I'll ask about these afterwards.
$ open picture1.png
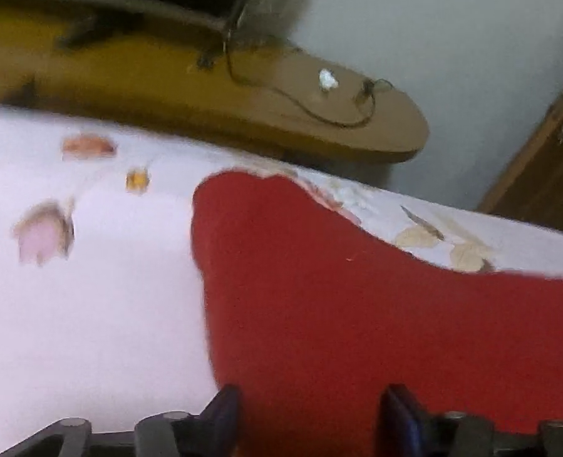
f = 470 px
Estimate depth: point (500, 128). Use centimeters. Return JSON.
{"result_cm": 121.1}
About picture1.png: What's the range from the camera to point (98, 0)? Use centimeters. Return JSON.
{"result_cm": 58.2}
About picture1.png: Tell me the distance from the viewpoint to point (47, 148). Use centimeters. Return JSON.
{"result_cm": 26.4}
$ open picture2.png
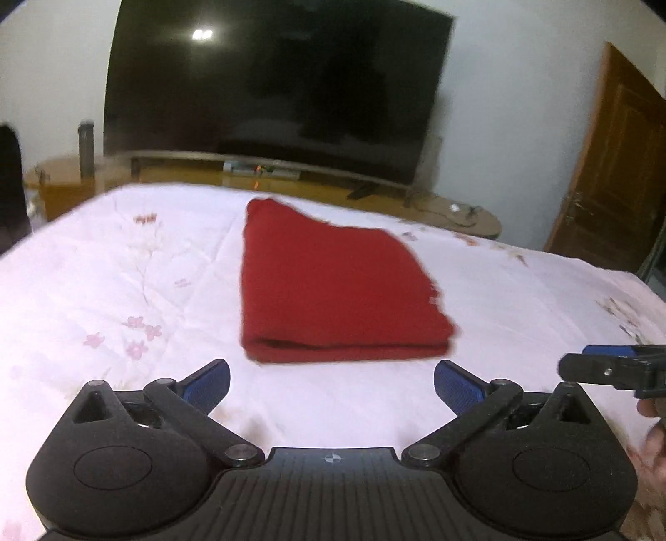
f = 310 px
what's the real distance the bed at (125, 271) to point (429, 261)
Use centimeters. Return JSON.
{"result_cm": 47.5}
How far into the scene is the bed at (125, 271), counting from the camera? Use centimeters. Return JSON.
{"result_cm": 32.9}
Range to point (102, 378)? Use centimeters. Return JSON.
{"result_cm": 21.1}
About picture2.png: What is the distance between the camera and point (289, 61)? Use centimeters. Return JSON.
{"result_cm": 80.8}
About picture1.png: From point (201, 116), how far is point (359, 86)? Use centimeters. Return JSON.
{"result_cm": 47.2}
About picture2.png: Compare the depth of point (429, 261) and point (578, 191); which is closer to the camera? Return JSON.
{"result": "point (429, 261)"}
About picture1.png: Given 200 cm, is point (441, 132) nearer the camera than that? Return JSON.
{"result": true}
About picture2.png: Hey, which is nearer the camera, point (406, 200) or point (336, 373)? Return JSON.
{"result": "point (336, 373)"}
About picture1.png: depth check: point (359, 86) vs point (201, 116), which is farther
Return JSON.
{"result": "point (359, 86)"}
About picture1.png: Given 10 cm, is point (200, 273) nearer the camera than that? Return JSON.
{"result": false}
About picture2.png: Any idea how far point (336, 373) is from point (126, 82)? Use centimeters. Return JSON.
{"result_cm": 121.4}
